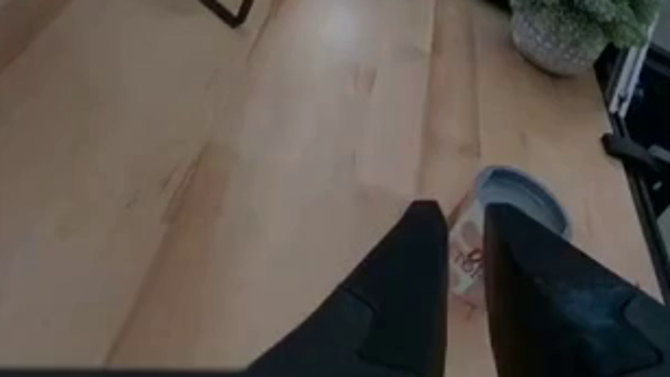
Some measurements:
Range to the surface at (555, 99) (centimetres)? 63.5 cm
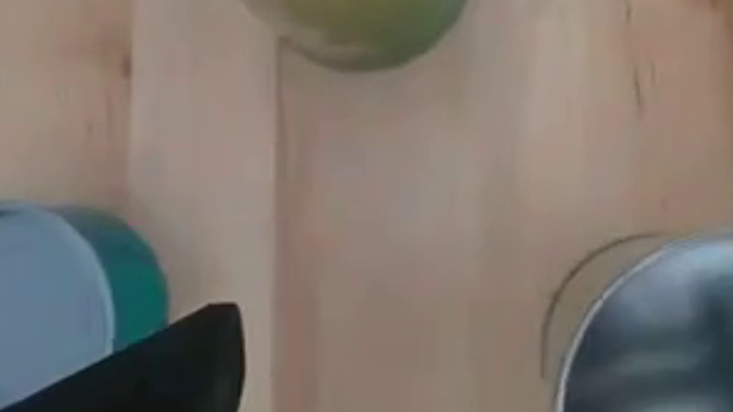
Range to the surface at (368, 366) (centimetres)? 23.6 cm
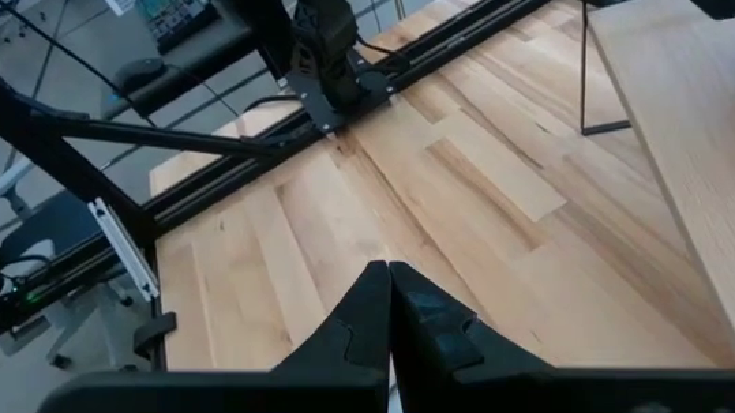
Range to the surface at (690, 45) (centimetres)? 33.3 cm
